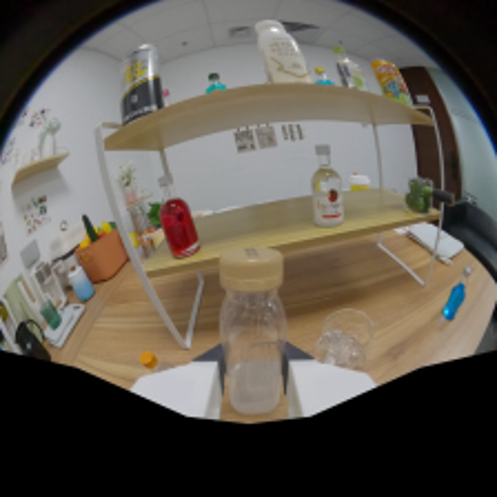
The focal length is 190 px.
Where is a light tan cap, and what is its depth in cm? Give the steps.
Position in the image: (251, 267)
Edges: (220, 270), (282, 270)
Apparent size = 282 - 220 = 62 px
Actual size ≈ 3.0 cm
Distance from the camera = focal length · actual size / apparent size = 190 · 3.0 / 62 = 9.2 cm
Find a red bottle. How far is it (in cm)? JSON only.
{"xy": [178, 227], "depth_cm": 20.9}
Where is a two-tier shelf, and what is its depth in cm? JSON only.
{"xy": [278, 222], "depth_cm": 26.7}
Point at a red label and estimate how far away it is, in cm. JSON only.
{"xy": [327, 191], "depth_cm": 19.9}
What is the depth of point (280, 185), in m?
1.952
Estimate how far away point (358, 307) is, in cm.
29.0
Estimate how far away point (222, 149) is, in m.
1.762
